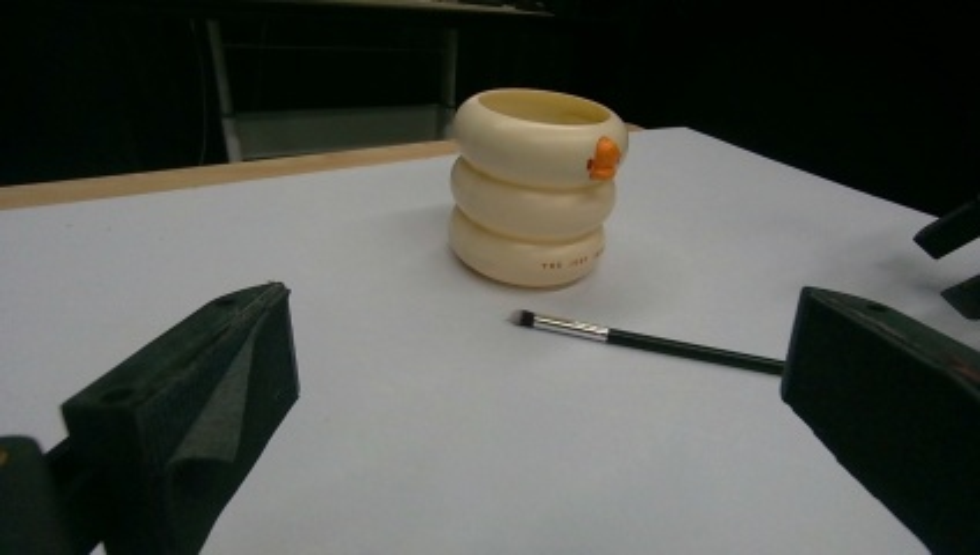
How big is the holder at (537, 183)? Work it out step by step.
True size ≈ 9.6 cm
Opposite edges: (452, 186), (616, 190)
Size in pixels = √((616 − 452)² + (190 − 186)²) = 164 px
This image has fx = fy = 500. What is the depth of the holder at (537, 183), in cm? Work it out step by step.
Depth = focal length × true size ÷ size in pixels = 500 × 9.6 ÷ 164 = 29.3 cm
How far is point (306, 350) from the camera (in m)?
0.245
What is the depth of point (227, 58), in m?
1.485
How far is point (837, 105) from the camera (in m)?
1.097
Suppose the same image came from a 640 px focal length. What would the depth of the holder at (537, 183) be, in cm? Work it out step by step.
Depth = focal length × true size ÷ size in pixels = 640 × 9.6 ÷ 164 = 37.5 cm
